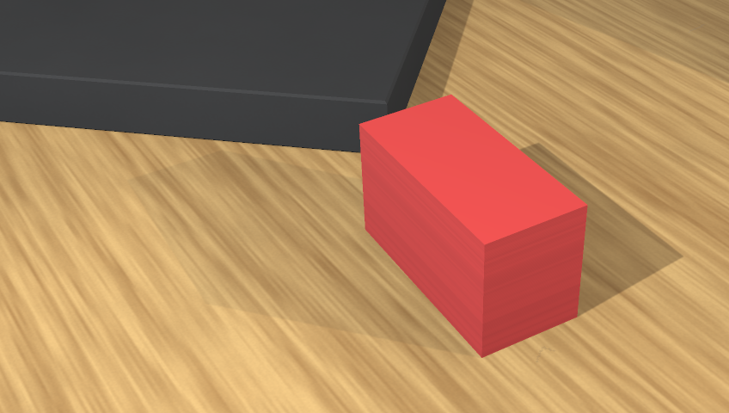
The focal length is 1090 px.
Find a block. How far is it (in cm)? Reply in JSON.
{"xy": [473, 222], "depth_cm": 26.2}
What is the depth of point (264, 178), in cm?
34.7
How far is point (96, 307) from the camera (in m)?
0.300
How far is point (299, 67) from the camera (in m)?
0.362
